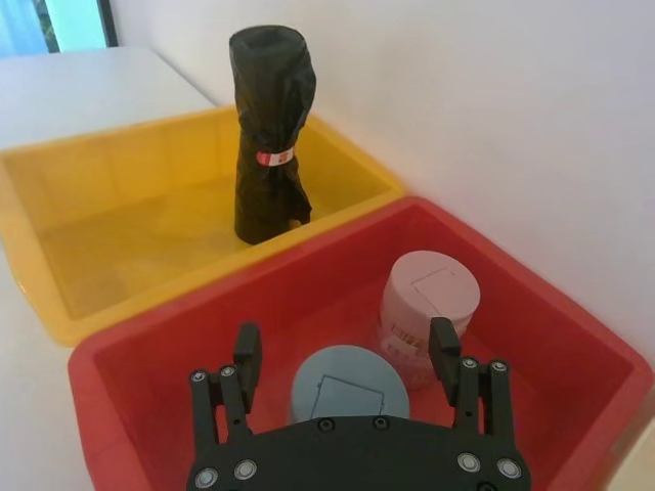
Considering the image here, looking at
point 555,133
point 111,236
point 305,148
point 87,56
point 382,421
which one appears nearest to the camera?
point 382,421

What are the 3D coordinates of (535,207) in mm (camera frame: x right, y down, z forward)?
(126, -23, 243)

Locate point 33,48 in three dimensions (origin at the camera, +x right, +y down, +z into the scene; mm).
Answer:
(-1334, -890, 1799)

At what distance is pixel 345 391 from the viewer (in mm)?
163

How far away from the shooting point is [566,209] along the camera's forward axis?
230mm

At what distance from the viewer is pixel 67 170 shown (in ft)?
0.973

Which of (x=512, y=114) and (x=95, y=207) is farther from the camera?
(x=95, y=207)

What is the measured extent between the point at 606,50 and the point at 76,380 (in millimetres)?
282

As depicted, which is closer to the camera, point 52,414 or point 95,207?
point 52,414

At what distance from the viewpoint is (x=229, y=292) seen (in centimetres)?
21.1

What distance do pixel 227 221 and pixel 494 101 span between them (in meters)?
0.224

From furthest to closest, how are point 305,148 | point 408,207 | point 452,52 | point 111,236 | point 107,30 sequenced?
point 107,30
point 305,148
point 111,236
point 408,207
point 452,52

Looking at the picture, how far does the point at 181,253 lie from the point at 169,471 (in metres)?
0.158

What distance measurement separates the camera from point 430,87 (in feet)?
0.883

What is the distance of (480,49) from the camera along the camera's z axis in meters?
0.234

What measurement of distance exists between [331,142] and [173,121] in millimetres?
130

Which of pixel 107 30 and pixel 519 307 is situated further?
pixel 107 30

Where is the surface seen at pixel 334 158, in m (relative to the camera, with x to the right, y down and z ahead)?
(0.004, -0.073, 0.336)

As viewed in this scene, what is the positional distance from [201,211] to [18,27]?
206.9cm

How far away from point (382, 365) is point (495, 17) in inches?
7.78

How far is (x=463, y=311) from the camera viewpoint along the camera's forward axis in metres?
0.204

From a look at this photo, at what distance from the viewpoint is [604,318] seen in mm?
234

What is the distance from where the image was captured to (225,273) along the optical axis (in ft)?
0.713
